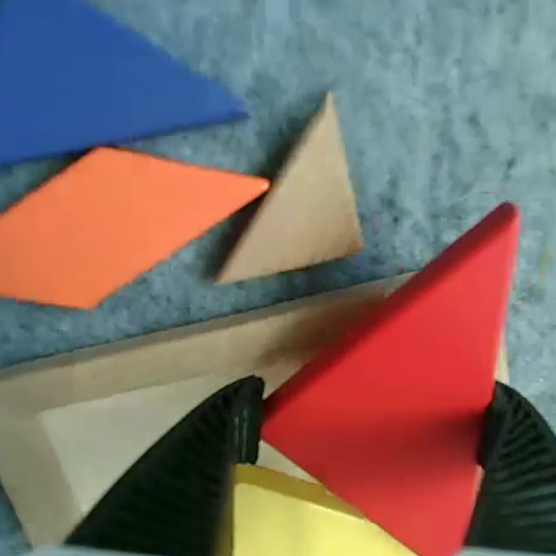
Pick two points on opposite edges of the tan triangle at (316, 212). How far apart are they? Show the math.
Actual size ≈ 2.2 cm
Endpoints: (272, 186), (362, 239)
Size in pixels = √((362 - 272)² + (239 - 186)²) = 104 px
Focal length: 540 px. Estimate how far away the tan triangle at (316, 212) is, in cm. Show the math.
Depth = focal length · actual size / size in pixels = 540 · 2.2 / 104 = 11.4 cm
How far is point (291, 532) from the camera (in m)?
0.13
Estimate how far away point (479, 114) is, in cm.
12.4
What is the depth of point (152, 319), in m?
0.13
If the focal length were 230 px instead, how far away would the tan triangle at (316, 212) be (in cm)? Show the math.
Depth = focal length · actual size / size in pixels = 230 · 2.2 / 104 = 4.9 cm
